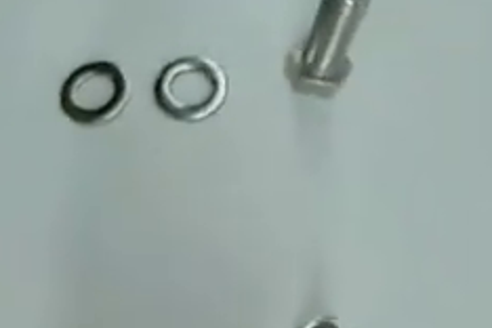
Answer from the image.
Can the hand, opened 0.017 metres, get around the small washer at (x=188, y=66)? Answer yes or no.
No.
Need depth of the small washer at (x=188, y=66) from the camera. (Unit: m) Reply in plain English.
Around 0.212 metres.
